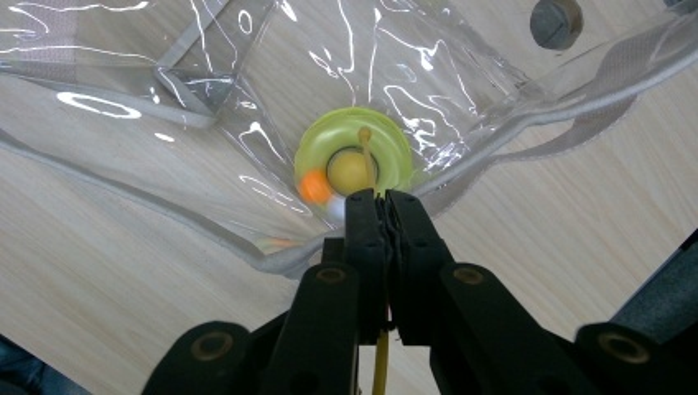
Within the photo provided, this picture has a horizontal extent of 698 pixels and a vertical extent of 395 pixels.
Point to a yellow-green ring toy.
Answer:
(354, 157)

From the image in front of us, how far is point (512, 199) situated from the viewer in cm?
33.0

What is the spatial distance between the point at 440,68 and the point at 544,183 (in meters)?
0.144

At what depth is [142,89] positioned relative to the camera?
0.268 m

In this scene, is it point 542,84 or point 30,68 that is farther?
point 542,84

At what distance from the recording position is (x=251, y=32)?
0.285m

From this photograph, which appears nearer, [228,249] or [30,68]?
[30,68]

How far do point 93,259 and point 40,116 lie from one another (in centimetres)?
12.1

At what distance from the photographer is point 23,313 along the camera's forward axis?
0.981 ft

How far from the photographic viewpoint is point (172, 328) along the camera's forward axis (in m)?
0.312

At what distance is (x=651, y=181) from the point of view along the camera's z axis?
0.343 m

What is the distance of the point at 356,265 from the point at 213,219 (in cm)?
25.0

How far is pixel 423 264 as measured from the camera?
0.266ft

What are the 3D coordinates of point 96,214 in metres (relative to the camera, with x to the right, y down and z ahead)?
(-0.208, 0.015, 0.293)

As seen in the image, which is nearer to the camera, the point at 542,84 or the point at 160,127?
the point at 160,127

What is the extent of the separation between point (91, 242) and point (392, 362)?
28.5 centimetres

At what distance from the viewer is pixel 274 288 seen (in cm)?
31.6

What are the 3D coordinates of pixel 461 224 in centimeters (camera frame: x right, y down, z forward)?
(10.4, 2.5, 32.7)
